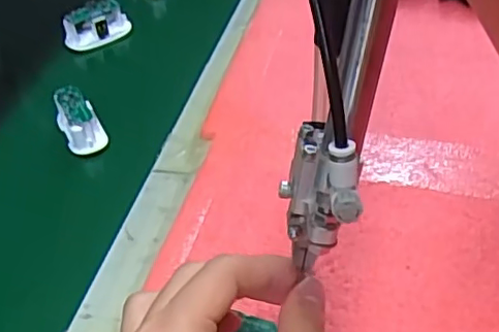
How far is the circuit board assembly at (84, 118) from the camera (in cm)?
45.1
